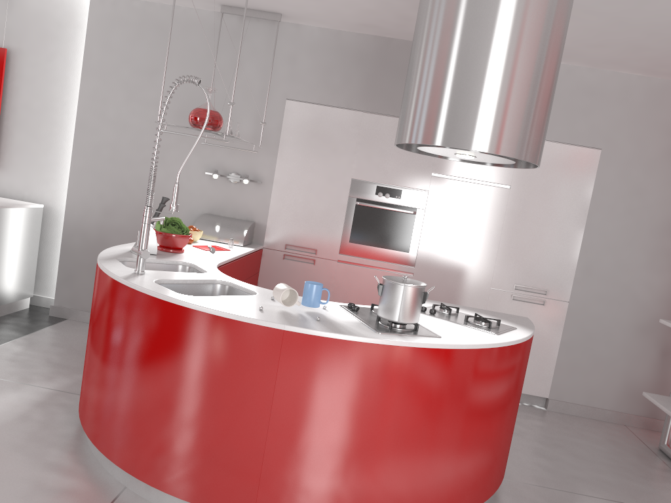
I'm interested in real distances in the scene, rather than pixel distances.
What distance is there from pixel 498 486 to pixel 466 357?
35.6 inches

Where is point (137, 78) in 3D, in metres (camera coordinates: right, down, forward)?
(-1.56, -1.35, 4.56)

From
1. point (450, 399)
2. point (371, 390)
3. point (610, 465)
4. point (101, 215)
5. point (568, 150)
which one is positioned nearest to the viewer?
point (371, 390)

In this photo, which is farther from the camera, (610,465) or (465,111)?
(610,465)

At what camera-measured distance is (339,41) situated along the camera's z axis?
441 centimetres

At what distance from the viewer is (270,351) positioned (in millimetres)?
2191

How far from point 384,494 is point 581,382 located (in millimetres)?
2762

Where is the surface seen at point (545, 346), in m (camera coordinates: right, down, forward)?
(1.62, 0.73, 4.48)

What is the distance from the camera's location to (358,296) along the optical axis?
15.0 ft

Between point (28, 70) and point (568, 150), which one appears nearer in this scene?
point (568, 150)

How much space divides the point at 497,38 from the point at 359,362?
1.36 metres

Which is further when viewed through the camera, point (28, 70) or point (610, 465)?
point (28, 70)

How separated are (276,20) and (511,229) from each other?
7.69 feet

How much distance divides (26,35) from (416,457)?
4.62 metres

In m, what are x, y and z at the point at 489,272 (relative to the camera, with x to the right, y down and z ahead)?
(1.19, 0.16, 4.47)

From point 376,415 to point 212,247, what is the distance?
79.6 inches

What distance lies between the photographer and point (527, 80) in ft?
7.51

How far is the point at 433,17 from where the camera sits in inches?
93.9

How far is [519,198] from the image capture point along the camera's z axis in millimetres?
4399

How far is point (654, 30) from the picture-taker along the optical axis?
10.9 feet

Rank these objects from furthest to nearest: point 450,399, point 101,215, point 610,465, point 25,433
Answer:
point 101,215, point 610,465, point 25,433, point 450,399

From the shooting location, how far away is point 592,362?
4467mm

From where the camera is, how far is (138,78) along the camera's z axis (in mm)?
4557
